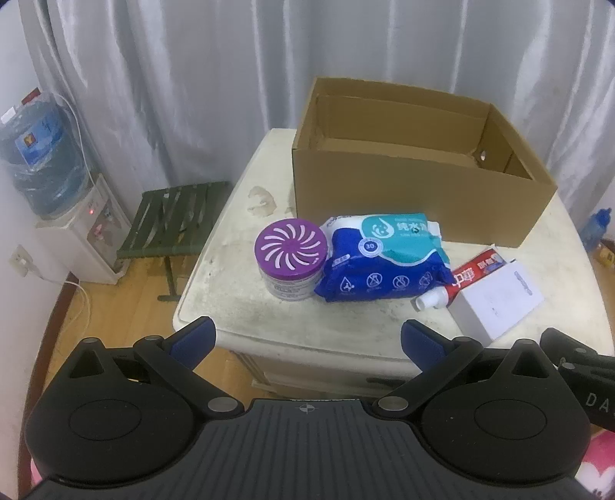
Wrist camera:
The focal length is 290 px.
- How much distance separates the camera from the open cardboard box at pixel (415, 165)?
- 24.5 centimeters
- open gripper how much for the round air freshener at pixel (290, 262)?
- 5.9 centimeters
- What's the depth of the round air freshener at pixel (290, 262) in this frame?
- 23.6 centimeters
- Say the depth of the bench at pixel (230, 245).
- 30.7 centimeters
